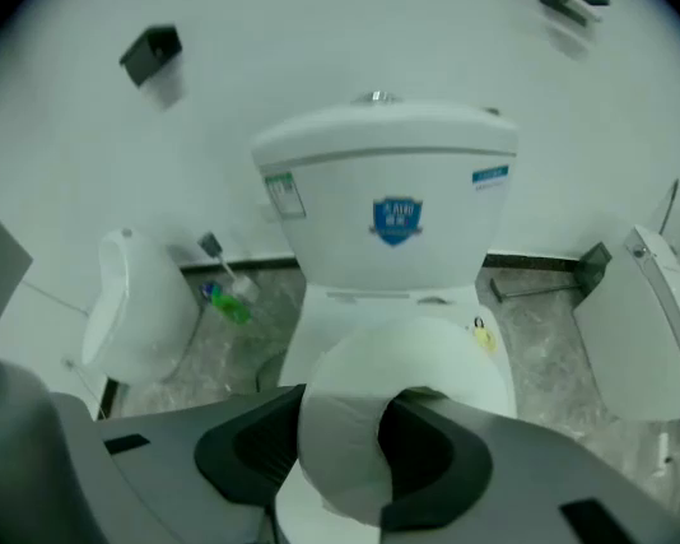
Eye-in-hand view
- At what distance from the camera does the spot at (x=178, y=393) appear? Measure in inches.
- The spot at (x=178, y=393) sits about 23.7 in away.
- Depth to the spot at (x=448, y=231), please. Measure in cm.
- The spot at (x=448, y=231) sits about 26.6 cm away.
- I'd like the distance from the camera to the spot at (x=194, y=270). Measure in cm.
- 111.8 cm.
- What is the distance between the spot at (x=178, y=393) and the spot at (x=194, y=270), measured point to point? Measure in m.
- approx 0.787 m
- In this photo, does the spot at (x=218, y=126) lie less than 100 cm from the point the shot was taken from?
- yep
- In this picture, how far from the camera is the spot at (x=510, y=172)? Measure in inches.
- The spot at (x=510, y=172) sits about 7.3 in away.
